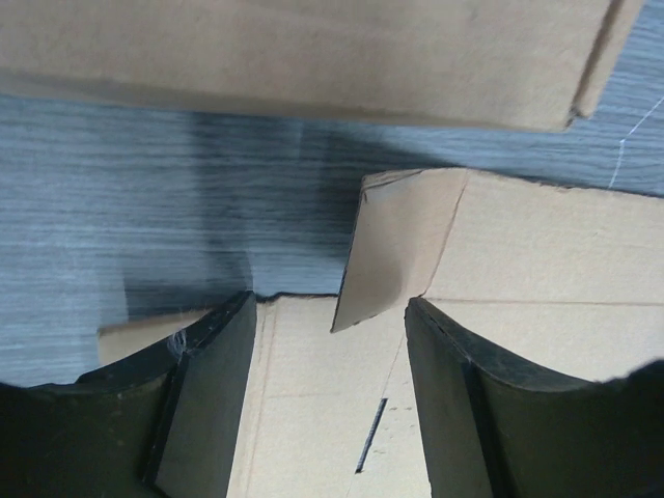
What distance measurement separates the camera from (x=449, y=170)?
0.494 feet

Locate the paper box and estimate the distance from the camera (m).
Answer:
(540, 249), 0.184 m

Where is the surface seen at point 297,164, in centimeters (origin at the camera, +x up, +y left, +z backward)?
(2.9, 1.2, -13.6)

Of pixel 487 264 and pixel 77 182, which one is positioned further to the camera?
pixel 487 264

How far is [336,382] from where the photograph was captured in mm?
191

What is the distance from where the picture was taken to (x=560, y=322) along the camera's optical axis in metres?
0.213

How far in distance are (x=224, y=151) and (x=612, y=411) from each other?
11.7 cm

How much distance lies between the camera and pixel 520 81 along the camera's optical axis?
0.255 ft

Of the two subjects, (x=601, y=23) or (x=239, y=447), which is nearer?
(x=601, y=23)

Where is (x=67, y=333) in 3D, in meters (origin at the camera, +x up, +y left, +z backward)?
(-0.030, 0.095, -0.144)

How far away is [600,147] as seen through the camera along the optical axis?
0.166 metres

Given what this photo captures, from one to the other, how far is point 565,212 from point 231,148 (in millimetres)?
144

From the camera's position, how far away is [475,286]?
0.184 m

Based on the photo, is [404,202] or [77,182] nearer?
[77,182]

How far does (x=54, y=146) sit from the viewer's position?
0.378ft

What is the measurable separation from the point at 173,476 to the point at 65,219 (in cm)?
8.9

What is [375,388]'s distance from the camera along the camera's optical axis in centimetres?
20.0

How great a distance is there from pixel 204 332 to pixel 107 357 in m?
0.075
